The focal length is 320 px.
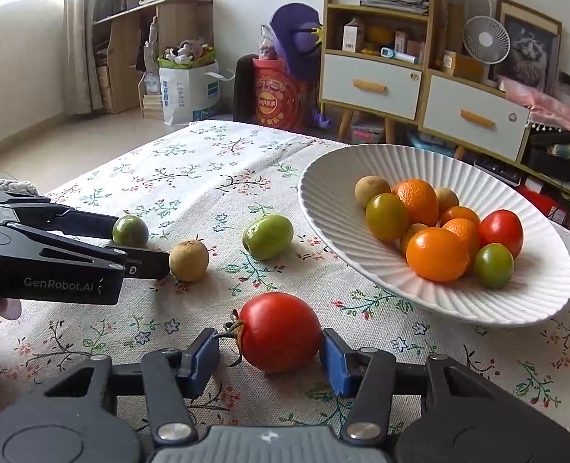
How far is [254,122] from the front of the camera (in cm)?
140.6

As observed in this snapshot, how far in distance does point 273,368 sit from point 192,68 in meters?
1.524

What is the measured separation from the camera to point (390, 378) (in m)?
0.076

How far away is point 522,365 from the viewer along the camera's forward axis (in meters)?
0.142

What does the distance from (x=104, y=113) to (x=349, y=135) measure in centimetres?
171.0

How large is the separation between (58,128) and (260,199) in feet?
7.304

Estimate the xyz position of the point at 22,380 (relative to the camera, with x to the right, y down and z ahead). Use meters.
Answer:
(-0.147, 0.080, 0.120)

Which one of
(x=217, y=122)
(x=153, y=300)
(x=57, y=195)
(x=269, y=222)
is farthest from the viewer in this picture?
(x=217, y=122)

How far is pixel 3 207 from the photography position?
13.5cm

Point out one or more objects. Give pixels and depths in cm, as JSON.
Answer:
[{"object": "red tomato", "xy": [279, 331], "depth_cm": 12.0}, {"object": "white ribbed bowl", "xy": [326, 177], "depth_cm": 23.1}]

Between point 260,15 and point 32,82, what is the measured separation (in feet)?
5.114

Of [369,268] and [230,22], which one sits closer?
[369,268]

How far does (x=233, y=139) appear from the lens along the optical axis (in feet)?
1.311

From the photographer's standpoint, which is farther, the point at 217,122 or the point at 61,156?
the point at 61,156

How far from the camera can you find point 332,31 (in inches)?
40.05

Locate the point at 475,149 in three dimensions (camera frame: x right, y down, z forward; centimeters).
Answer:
(64.9, -29.5, 93.6)

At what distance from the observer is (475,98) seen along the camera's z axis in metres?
0.848

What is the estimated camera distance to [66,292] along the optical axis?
11.3cm
